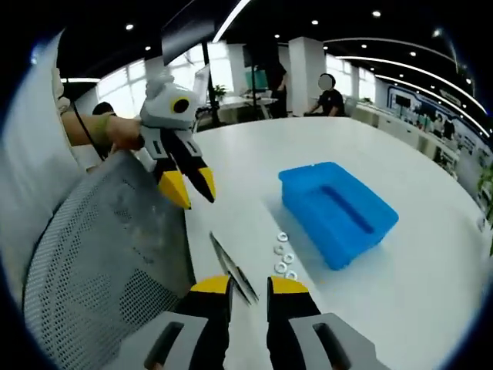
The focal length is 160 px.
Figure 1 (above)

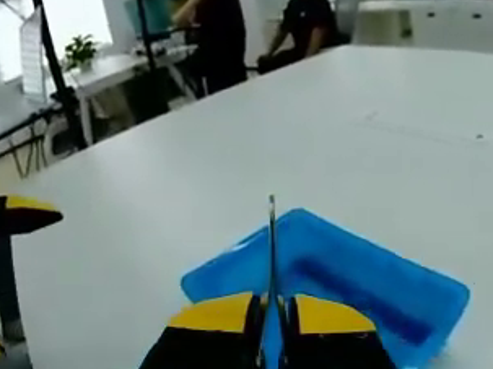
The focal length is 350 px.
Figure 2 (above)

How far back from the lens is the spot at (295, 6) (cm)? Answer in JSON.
{"answer_cm": 204.5}
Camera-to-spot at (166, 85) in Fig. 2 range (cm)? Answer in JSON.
{"answer_cm": 221.7}
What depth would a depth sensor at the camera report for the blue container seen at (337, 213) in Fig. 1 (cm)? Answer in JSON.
{"answer_cm": 24.1}
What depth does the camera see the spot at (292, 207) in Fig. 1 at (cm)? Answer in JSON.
{"answer_cm": 24.6}
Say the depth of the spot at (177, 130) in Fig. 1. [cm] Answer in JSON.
{"answer_cm": 22.0}
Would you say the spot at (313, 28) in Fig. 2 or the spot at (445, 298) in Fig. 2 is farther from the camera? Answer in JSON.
{"answer": "spot at (313, 28) in Fig. 2"}
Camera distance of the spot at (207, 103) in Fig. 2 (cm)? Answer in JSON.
{"answer_cm": 84.1}
